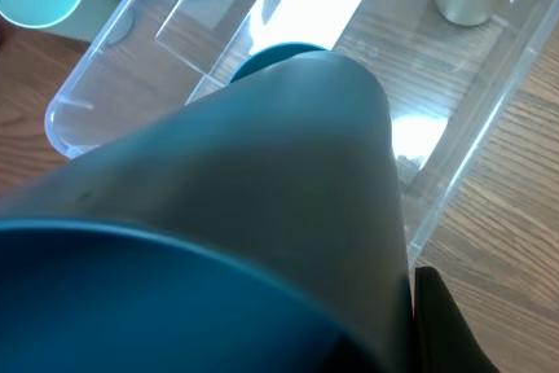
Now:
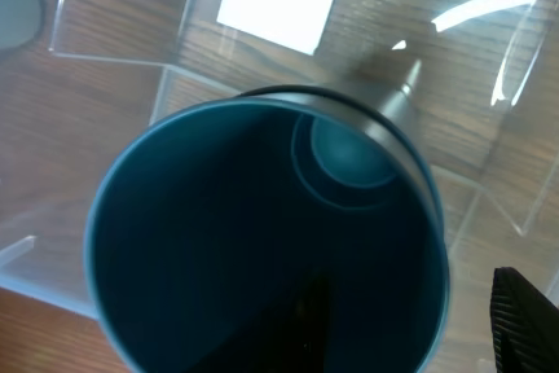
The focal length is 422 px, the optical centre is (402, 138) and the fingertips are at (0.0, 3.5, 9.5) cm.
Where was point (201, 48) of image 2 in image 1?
[230, 69]
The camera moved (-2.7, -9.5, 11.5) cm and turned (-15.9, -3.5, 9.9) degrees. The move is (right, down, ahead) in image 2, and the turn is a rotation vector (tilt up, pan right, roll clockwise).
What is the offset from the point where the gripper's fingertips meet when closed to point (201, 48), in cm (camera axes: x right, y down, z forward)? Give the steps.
Same point in image 1: (230, 69)
Lens distortion: small
With the camera's turn undone = (230, 69) rotated by (15.9, 3.5, -9.9) degrees = (227, -25)
Parallax in y = -25 − 48 = -73 px
Pixels from centre = -25 − 138 = -163 px
Depth = (focal length × move down − pixels from centre × move ahead) / parallax = (422 × (-9.5) − (-163) × 11.5) / (-73) = (-4009 − (-1874.5)) / (-73) = -2134.5 / (-73) = 29.2 cm
Right of the camera ≈ -14.1 cm
Down from the camera ≈ -6.3 cm
Offset = (right, down, depth) − fingertips = (-14.1, -6.3, 29.2) − (0.0, 3.5, 9.5) = (-14.1, -9.8, 19.7) cm
Between the fingers? no
